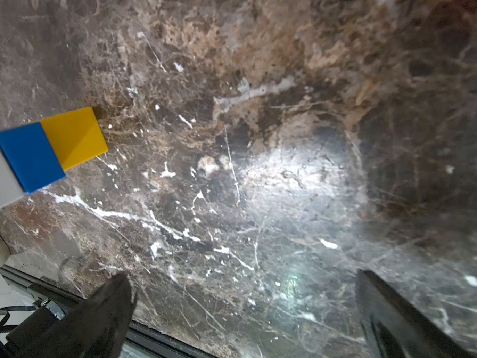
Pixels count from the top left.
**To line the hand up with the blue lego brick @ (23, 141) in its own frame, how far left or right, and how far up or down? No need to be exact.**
Left 115 millimeters and up 38 millimeters.

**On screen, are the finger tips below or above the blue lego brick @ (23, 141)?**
Below.

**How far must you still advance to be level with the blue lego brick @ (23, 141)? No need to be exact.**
47 millimeters.

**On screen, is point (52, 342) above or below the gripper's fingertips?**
Below.

